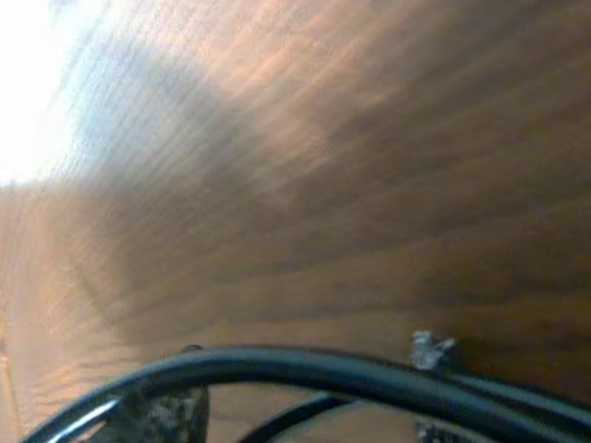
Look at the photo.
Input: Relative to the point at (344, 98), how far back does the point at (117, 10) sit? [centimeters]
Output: 8.9
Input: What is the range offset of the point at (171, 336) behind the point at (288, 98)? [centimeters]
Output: 7.3
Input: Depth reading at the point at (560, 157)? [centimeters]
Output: 7.3
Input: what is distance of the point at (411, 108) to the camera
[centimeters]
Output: 9.3
